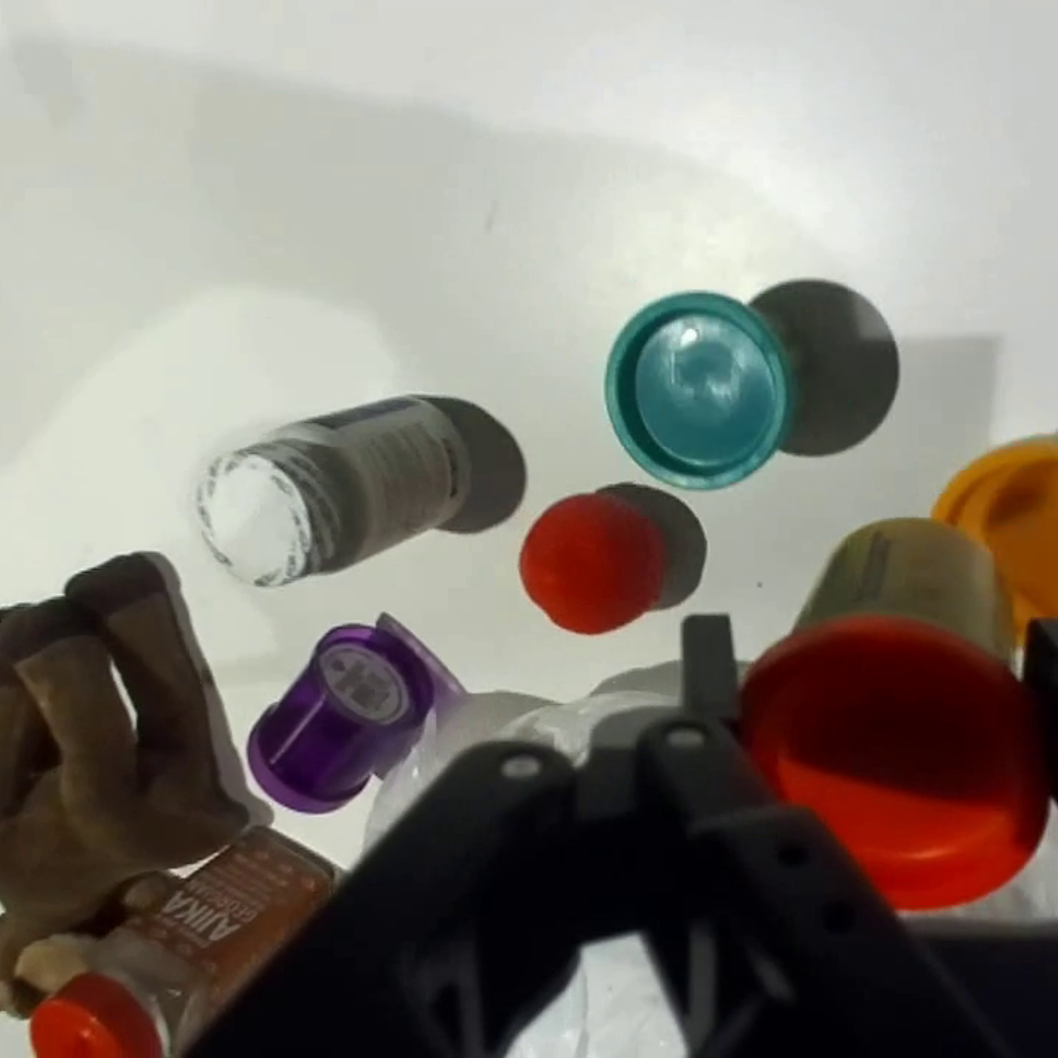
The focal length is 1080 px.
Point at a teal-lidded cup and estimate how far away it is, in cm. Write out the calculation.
Pixel: (700, 369)
Opposite edges: (700, 293), (700, 488)
Apparent size = 488 - 293 = 195 px
Physical size ≈ 5.1 cm
Depth = focal length * physical size / apparent size = 1080 * 5.1 / 195 = 28.2 cm
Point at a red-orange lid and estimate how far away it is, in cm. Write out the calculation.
Pixel: (889, 714)
Opposite edges: (794, 633), (1026, 862)
Apparent size = sqrt((1026 - 794)^2 + (862 - 633)^2) = 326 px
Physical size ≈ 4.5 cm
Depth = focal length * physical size / apparent size = 1080 * 4.5 / 326 = 14.9 cm
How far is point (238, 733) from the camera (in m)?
0.446
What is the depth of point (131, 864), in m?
0.429
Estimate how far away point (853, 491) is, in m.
0.330
